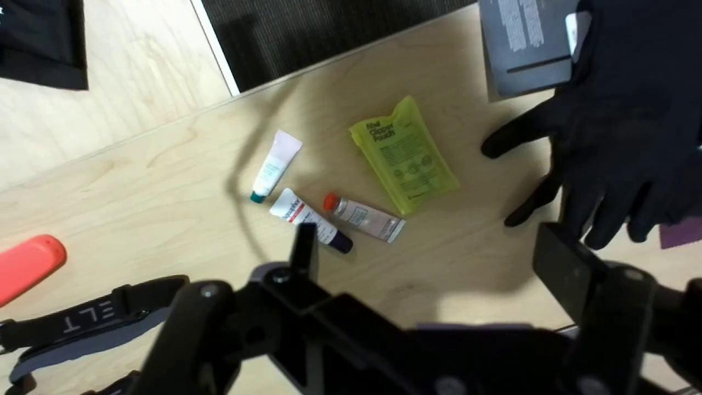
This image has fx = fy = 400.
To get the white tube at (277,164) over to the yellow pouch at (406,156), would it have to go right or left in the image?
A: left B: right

B: right

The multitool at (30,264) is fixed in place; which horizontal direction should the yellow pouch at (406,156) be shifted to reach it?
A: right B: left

B: left

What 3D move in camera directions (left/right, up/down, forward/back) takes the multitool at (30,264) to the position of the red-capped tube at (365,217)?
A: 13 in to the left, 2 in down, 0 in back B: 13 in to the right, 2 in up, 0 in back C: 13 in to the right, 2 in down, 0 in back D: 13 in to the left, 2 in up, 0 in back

B: 13 in to the right, 2 in up, 0 in back

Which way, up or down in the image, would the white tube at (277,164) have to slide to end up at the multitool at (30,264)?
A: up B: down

B: down

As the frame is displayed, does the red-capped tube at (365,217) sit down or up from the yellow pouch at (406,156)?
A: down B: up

A: down

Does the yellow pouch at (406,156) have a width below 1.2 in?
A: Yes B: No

B: No

